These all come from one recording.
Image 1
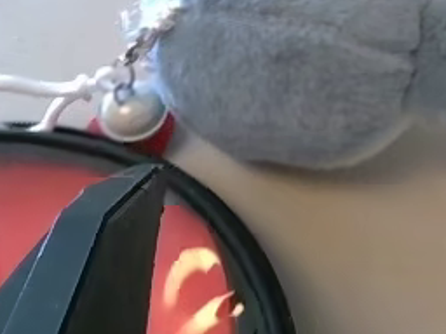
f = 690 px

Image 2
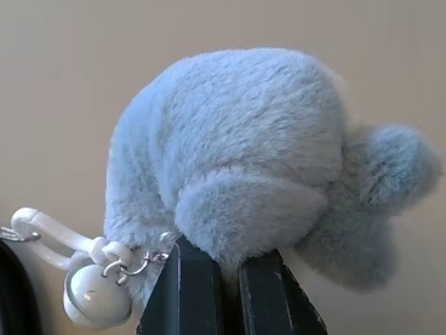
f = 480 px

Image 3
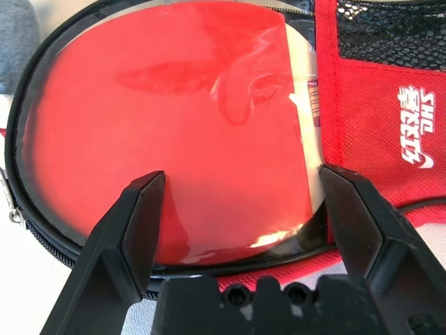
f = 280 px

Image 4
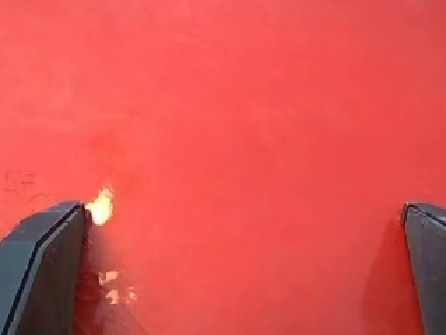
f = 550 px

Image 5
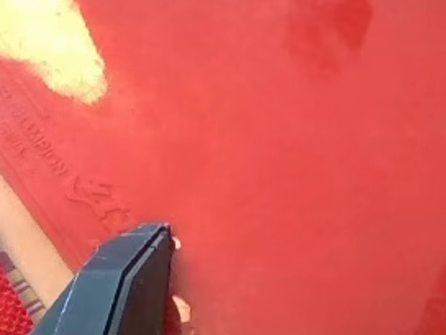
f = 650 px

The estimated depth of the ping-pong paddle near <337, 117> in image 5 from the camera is one hundred thirty-four millimetres.
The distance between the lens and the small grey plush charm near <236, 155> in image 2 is one hundred two millimetres.
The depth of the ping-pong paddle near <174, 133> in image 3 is one hundred forty millimetres.
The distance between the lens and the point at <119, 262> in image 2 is one hundred eighteen millimetres.
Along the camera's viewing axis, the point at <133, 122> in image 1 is two hundred twenty-one millimetres out.
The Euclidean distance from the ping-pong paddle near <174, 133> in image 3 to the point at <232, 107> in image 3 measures thirty-two millimetres.
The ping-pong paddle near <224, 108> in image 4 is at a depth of one hundred thirty-nine millimetres.
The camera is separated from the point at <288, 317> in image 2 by eighty-nine millimetres.
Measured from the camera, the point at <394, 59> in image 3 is one hundred thirty-three millimetres away.
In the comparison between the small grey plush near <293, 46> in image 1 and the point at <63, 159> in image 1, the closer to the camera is the small grey plush near <293, 46> in image 1.
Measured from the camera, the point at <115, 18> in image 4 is one hundred forty-four millimetres away.
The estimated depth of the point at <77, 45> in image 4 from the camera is one hundred forty-one millimetres.
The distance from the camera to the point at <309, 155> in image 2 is one hundred five millimetres.
